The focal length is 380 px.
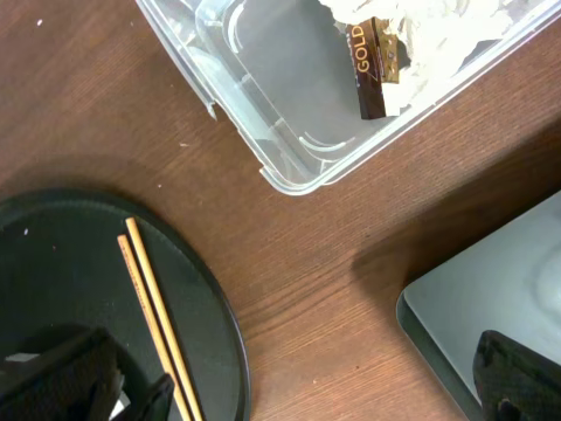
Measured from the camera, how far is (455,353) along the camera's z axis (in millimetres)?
310

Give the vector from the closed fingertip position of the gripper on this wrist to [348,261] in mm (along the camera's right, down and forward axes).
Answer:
(56, 9, 230)

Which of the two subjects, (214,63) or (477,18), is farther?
(214,63)

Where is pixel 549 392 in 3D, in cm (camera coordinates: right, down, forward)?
(4.9, 3.3, 6.6)

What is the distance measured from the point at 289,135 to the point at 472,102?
14.7 cm

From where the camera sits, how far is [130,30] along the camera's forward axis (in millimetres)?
350

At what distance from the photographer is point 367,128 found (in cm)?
30.4

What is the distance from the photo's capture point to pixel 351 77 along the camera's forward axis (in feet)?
0.993

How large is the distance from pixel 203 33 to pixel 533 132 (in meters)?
0.274

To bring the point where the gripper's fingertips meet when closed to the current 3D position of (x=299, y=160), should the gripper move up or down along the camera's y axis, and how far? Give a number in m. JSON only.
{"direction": "up", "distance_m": 0.076}

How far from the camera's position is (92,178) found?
37.4 cm

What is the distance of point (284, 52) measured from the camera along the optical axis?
315 mm

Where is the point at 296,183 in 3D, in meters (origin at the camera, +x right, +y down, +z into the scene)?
(0.010, -0.016, 0.227)

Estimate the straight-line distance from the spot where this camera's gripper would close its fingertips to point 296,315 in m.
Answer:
0.254

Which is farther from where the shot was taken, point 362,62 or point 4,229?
point 4,229

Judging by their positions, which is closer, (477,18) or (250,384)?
(477,18)

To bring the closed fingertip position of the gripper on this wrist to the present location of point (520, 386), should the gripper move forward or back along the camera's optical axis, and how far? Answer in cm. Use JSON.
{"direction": "back", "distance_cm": 2.0}

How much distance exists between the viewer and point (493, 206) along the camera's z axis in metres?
0.294

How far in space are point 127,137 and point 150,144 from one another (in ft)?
0.079

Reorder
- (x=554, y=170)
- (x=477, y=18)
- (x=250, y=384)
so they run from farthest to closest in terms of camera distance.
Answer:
(x=250, y=384) > (x=554, y=170) > (x=477, y=18)

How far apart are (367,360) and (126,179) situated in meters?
0.278

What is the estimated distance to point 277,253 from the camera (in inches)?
13.34

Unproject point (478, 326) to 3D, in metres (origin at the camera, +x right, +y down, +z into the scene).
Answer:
(0.162, 0.095, 0.303)

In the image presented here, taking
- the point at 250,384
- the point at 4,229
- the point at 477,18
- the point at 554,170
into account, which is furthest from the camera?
the point at 4,229

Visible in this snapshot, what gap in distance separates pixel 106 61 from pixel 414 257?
33.1cm

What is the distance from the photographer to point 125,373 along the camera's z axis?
38.7 cm

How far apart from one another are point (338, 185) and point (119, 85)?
0.735ft
